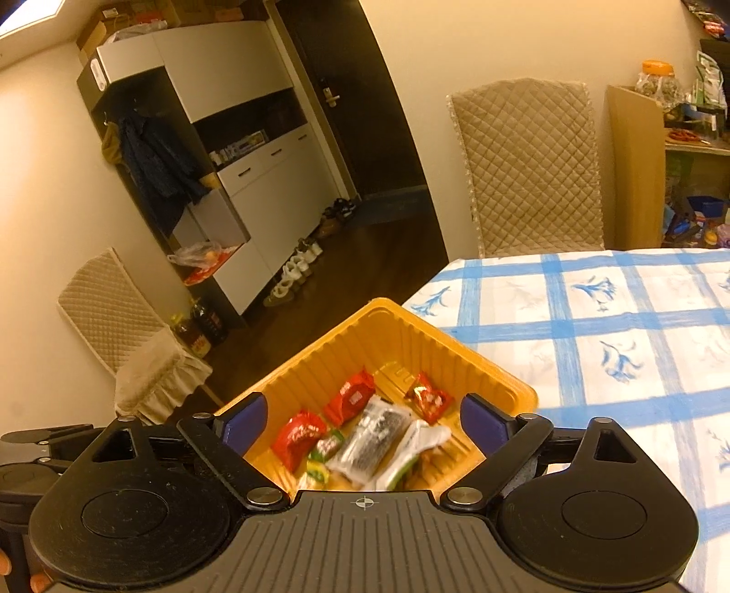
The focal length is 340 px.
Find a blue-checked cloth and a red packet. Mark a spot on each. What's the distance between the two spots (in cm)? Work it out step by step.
Blue-checked cloth: at (624, 336), depth ≈ 28.8 cm
Red packet: at (358, 387), depth ≈ 33.9 cm
Difference across the image ≈ 28.9 cm
Depth difference = 33.9 − 28.8 = 5.1 cm
Distance = √(difference across the image² + depth difference²) = √(28.9² + 5.1²) = 29.3 cm
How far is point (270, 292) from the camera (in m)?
2.286
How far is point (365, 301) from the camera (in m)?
1.868
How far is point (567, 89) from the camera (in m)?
0.670
